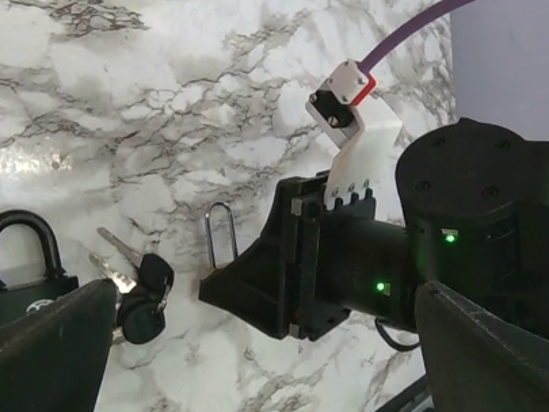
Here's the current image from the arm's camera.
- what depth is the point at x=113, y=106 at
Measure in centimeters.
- roughly 34.9 centimeters
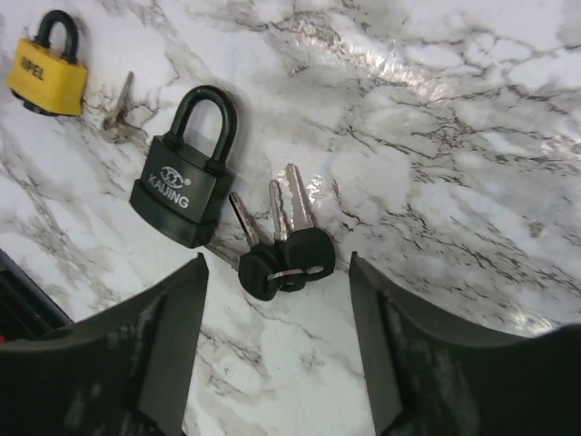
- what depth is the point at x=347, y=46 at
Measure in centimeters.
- roughly 17.0 centimeters
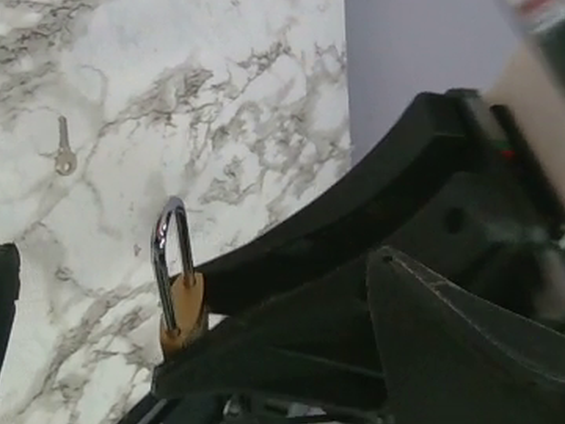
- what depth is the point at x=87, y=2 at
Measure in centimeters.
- roughly 34.5 centimeters
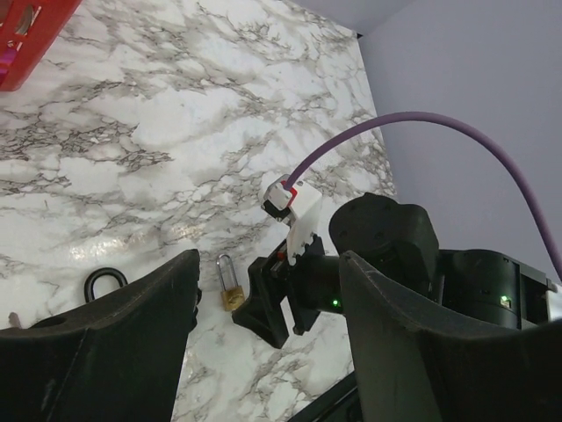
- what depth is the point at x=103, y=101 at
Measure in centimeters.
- roughly 39.2 centimeters
